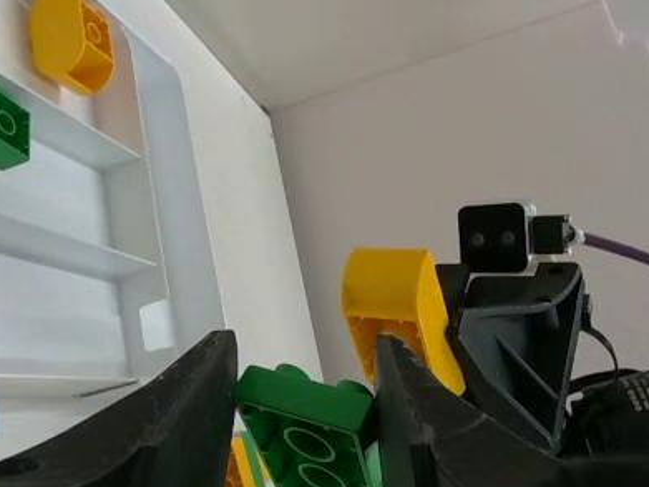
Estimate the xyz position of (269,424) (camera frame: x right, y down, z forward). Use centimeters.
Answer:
(-1.2, 4.1, 14.7)

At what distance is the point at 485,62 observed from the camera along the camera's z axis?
93.8cm

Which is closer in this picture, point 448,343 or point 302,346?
point 448,343

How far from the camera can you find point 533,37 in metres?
0.93

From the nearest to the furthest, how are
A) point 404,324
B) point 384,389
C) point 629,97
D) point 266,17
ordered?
point 384,389, point 404,324, point 266,17, point 629,97

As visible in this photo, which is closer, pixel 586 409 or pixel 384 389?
pixel 384 389

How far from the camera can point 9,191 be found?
0.36m

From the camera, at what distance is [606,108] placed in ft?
2.87

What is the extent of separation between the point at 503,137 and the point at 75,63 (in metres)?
0.65

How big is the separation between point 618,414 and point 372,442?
26.1cm

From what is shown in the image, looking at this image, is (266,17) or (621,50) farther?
(621,50)

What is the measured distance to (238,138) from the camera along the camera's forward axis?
804 mm

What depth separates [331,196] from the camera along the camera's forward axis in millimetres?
964

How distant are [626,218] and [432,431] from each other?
2.760 ft

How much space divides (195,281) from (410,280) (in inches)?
12.45

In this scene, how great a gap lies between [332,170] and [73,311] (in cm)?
62.4

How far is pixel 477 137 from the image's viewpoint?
0.92 m

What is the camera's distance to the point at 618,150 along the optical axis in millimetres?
857

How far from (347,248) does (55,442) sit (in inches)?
33.77

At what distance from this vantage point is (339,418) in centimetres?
13.0

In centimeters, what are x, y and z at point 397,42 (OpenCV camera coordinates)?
(10.1, -27.7, 90.8)

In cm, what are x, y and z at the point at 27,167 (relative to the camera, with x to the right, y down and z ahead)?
(-17.5, -4.5, 38.7)

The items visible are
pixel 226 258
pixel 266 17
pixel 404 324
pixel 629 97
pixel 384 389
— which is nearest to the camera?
pixel 384 389
